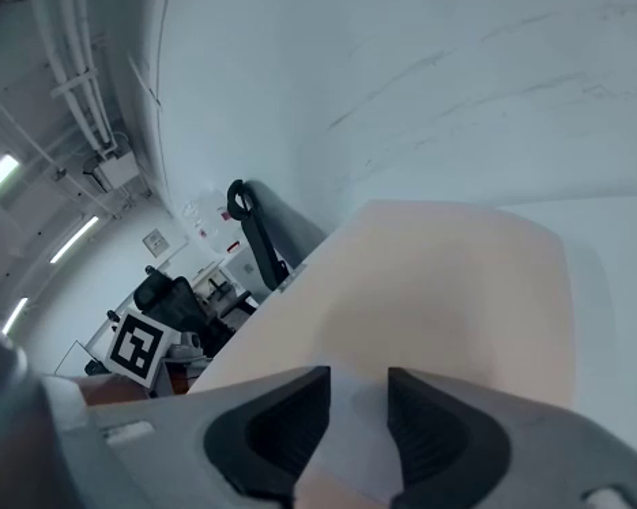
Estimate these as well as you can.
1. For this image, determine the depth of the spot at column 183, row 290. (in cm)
146 cm
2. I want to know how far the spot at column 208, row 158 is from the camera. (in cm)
117 cm
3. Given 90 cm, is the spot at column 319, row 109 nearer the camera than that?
yep
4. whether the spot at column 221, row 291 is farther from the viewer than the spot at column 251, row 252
yep
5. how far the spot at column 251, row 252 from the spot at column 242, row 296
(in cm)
31 cm
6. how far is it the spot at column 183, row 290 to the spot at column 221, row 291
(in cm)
263 cm
